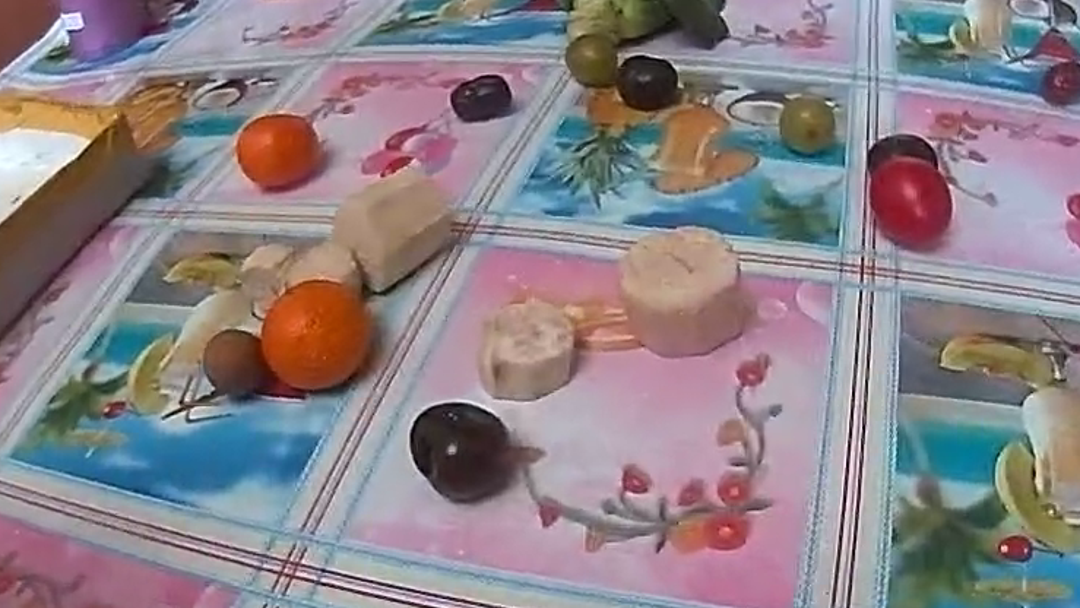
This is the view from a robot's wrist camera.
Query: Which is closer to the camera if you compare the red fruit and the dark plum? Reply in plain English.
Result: The dark plum is closer.
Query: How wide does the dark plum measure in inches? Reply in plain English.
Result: 1.0 inches wide.
